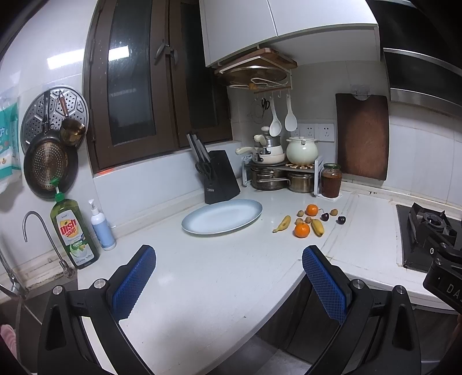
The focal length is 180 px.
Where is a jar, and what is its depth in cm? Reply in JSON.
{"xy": [331, 175], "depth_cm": 68.1}
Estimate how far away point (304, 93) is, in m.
0.757
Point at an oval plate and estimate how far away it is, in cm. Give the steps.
Location: (230, 215)
Opposite edges: (182, 227), (262, 207)
Size in the image = √((262 − 182)² + (227 − 207)²) = 82 px
Physical size ≈ 30.6 cm
Depth = focal length × physical size / size in the image = 180 × 30.6 / 82 = 67.2 cm
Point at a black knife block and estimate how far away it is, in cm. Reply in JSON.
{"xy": [222, 188], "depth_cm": 78.0}
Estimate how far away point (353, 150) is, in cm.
66.5
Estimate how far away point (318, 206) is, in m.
0.669
